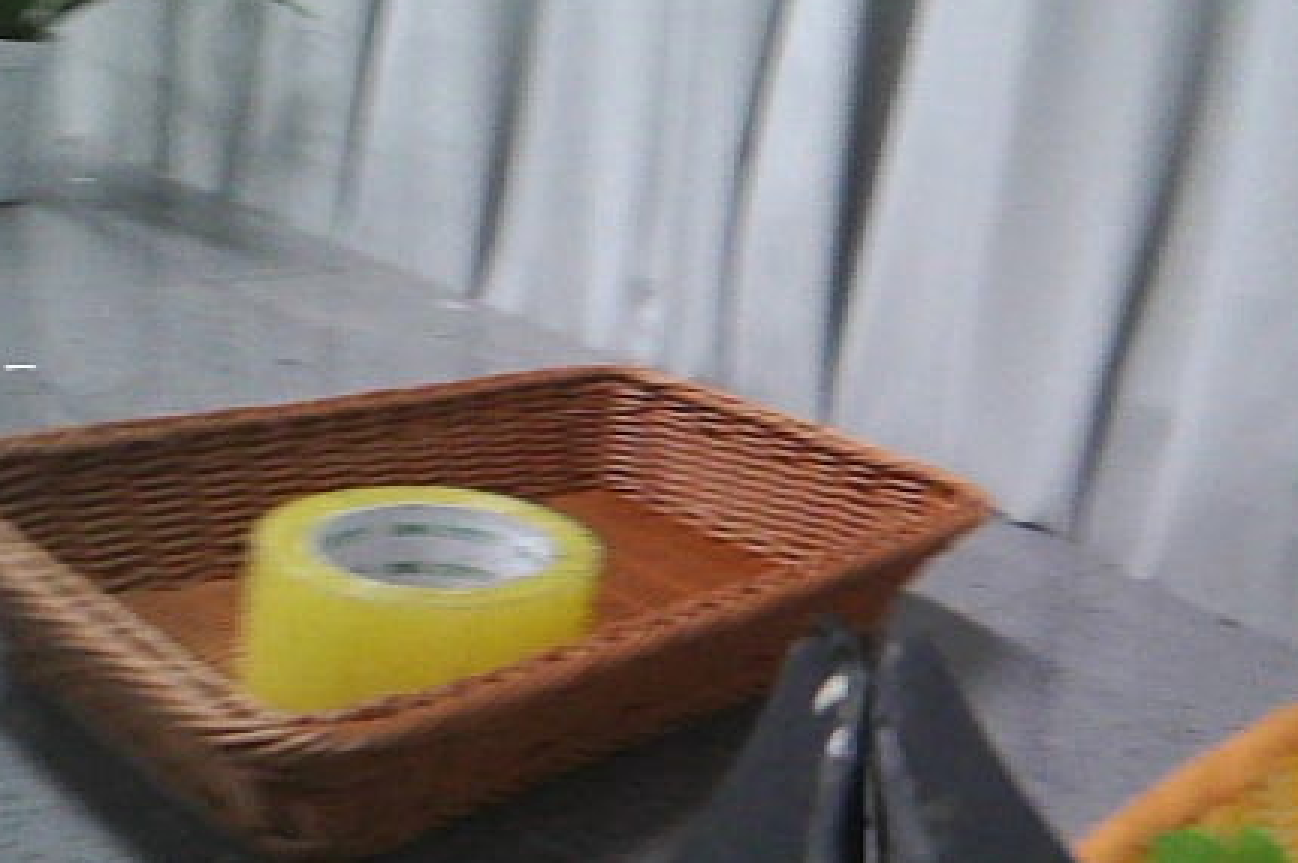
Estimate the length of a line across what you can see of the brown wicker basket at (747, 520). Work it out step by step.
Actual size ≈ 30.5 cm
Edge pixels: (20, 669), (928, 557)
Size in the image = √((928 − 20)² + (669 − 557)²) = 915 px
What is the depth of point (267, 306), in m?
0.983
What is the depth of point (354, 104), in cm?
117.3
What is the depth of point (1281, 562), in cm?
69.3
